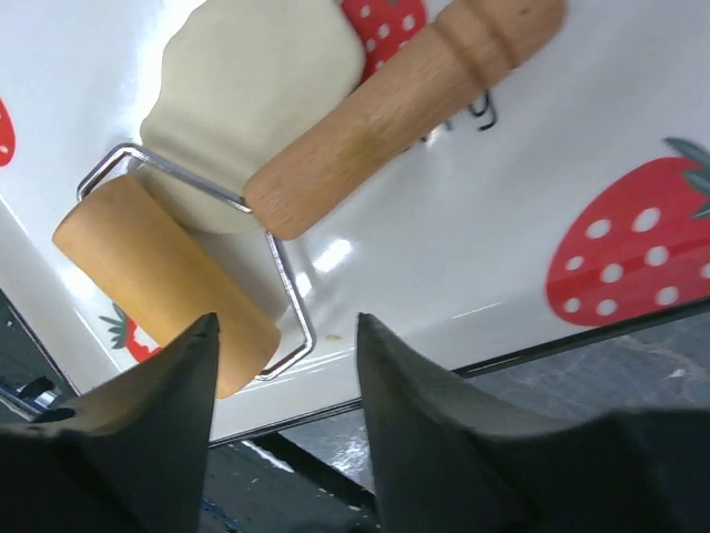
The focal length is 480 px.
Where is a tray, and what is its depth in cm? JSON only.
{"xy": [499, 233], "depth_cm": 19.6}
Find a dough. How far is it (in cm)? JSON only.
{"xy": [264, 56], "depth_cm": 17.7}
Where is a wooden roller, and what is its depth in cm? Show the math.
Location: (486, 33)
Edges: (380, 70), (428, 132)
Span in pixels = √((428 − 380)² + (132 − 70)²) = 78 px
Physical span ≈ 2.5 cm
Distance = focal length × physical span / span in pixels = 480 × 2.5 / 78 = 15.4 cm
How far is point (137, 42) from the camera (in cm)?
18.5
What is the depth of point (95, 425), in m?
0.07
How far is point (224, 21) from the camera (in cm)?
17.6
